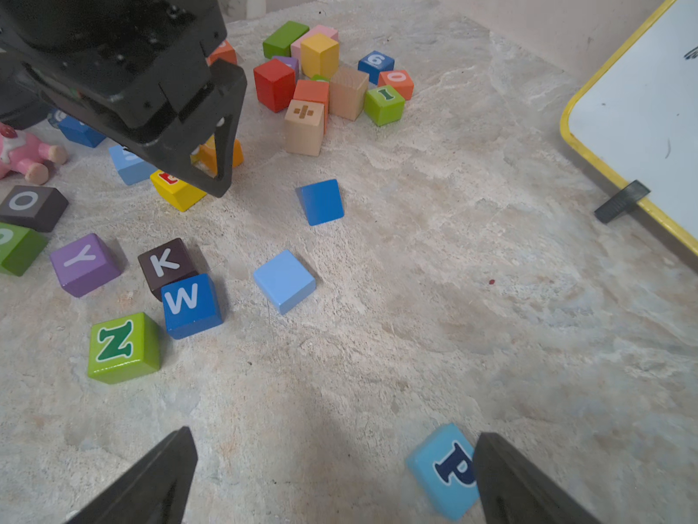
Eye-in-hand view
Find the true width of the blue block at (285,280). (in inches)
1.2 in
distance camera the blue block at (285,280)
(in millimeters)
197 mm
